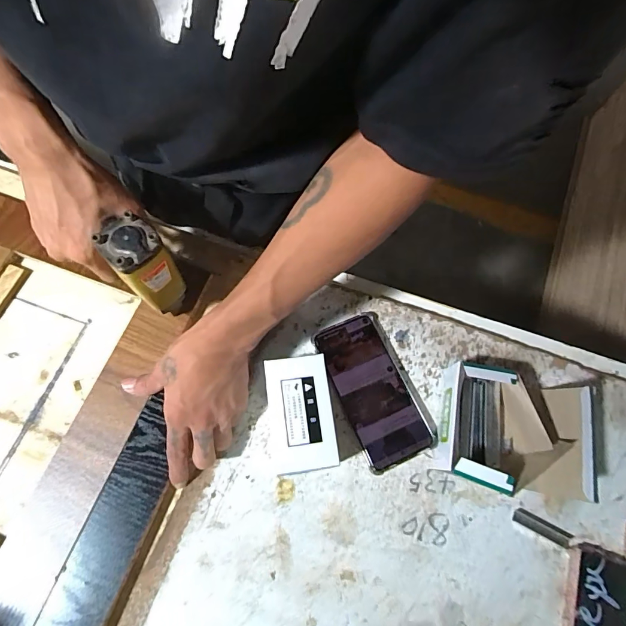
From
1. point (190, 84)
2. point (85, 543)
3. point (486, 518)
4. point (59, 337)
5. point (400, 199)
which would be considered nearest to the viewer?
point (190, 84)

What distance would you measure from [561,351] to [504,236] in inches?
46.34

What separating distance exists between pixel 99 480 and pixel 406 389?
1.076 feet

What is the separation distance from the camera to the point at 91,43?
0.215 m

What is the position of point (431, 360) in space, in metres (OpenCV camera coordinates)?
(0.138, 0.056, 0.460)

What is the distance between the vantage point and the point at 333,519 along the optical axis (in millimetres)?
398

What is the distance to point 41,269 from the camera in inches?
18.78

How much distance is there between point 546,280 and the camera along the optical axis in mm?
1308

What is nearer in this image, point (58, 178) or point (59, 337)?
point (58, 178)

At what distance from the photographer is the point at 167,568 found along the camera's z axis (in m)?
0.377

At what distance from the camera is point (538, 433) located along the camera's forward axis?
0.395m

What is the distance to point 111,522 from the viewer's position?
0.375 meters

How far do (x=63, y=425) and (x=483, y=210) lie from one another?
1.644 meters

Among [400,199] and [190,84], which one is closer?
[190,84]

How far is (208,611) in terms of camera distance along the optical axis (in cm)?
36.5

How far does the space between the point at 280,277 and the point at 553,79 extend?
0.711 feet

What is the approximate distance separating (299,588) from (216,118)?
40.8 centimetres

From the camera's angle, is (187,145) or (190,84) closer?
(190,84)

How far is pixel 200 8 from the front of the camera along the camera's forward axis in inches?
7.19

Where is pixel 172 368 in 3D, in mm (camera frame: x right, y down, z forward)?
(-131, 52, 365)

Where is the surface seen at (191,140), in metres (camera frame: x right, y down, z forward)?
(-0.085, -0.121, 0.278)

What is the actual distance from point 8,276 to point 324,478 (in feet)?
1.417

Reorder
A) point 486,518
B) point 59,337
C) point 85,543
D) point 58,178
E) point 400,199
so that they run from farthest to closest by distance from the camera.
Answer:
point 59,337
point 486,518
point 85,543
point 58,178
point 400,199
